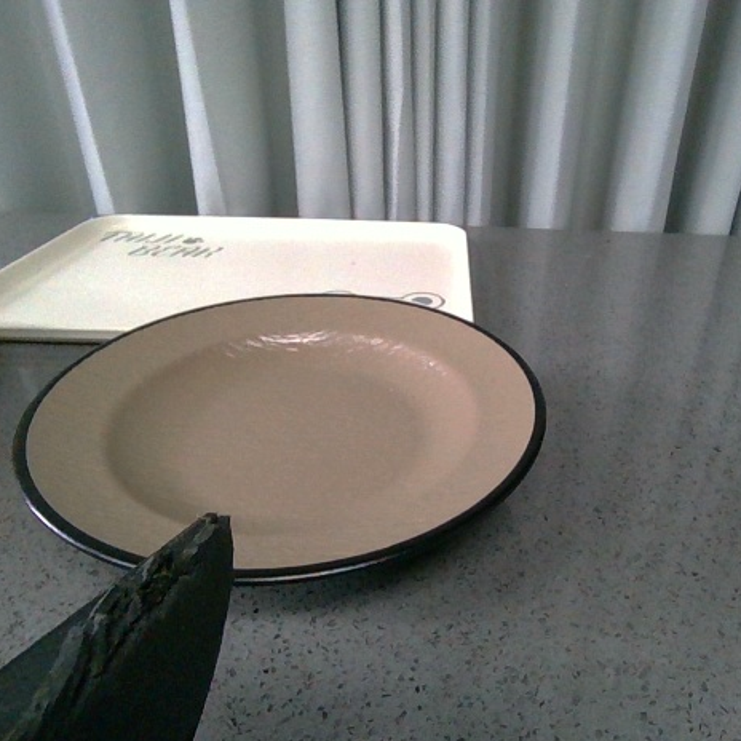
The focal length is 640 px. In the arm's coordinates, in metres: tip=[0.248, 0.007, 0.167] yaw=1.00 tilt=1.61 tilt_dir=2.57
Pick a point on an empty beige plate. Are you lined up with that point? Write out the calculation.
Empty beige plate: at (297, 425)
Going straight down, the gripper lands: below the picture
Gap right in the picture ≈ -0.076 m
Gap up in the picture ≈ 0.200 m
Picture right, in the arm's axes = (cos(yaw), sin(yaw)) = (cos(1.00), sin(1.00)) = (0.540, 0.841)
Picture up, in the arm's axes = (-sin(yaw), cos(yaw)) = (-0.841, 0.540)
Move = gap right · picture right + gap up · picture up = -0.076 · (0.540, 0.841) + 0.200 · (-0.841, 0.540) = (-0.209, 0.044) m
Target = tip + move = (0.248, 0.007) + (-0.209, 0.044) = (0.039, 0.051) m
Distance to move = √((-0.209)² + 0.044²) = 0.214 m
Lined up (within 0.02 m)? 0.214 ≥ 0.02, so no
